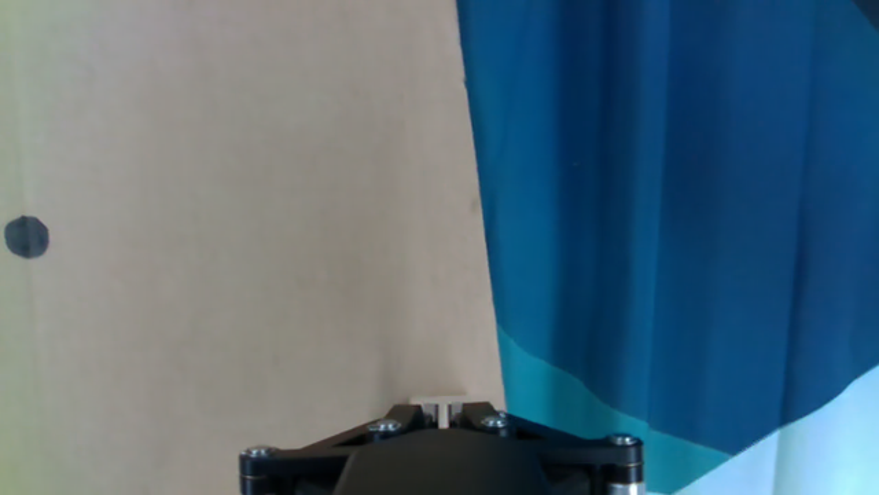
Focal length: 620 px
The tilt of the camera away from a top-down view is 4°.
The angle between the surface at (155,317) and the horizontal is 0°.
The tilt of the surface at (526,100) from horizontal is 1°.
